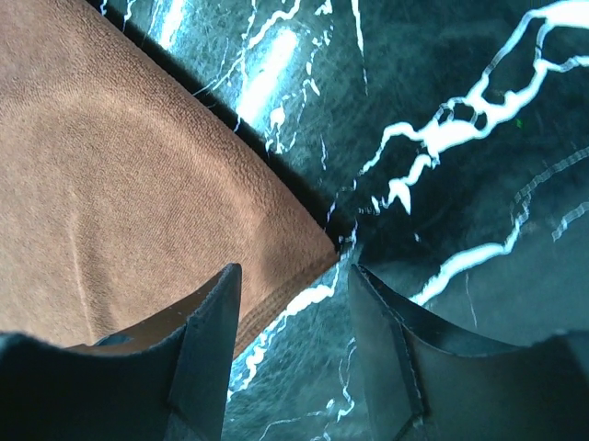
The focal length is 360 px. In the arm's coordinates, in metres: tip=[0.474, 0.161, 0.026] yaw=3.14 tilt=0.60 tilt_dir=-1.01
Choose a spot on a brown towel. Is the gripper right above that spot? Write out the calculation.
Brown towel: pixel (132, 195)
Going straight down, the gripper lands at: (299, 263)
Offset right in the image ≈ -0.096 m
Offset up in the image ≈ 0.019 m
Image right, in the arm's axes = (cos(yaw), sin(yaw)) = (cos(3.14), sin(3.14)) = (-1.000, 0.002)
Image up, in the arm's axes = (-sin(yaw), cos(yaw)) = (-0.002, -1.000)
Move = offset right × image right + offset up × image up = -0.096 × (-1.000, 0.002) + 0.019 × (-0.002, -1.000) = (0.096, -0.019) m
New position = tip + move = (0.474, 0.161) + (0.096, -0.019) = (0.570, 0.142) m
Length of the move = √(0.096² + (-0.019)²) = 0.098 m
Lined up (within 0.02 m)? 0.098 ≥ 0.02, so no
